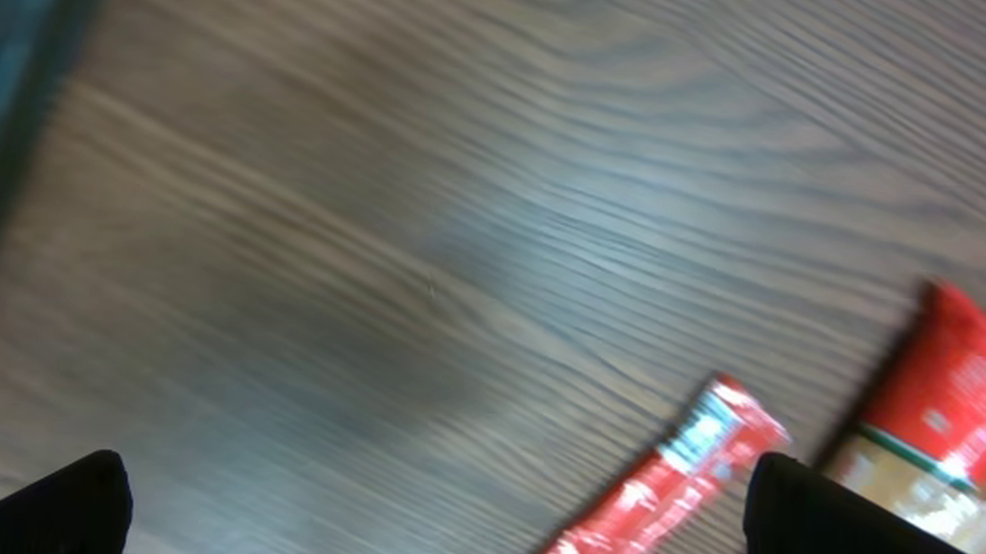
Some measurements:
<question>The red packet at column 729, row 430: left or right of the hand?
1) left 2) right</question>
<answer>2) right</answer>
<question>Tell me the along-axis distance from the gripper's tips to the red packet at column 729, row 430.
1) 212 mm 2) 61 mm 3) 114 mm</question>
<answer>3) 114 mm</answer>
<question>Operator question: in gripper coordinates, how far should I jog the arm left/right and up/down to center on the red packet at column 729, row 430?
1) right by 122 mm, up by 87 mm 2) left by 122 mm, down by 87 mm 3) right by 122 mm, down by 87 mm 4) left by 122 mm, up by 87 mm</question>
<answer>3) right by 122 mm, down by 87 mm</answer>
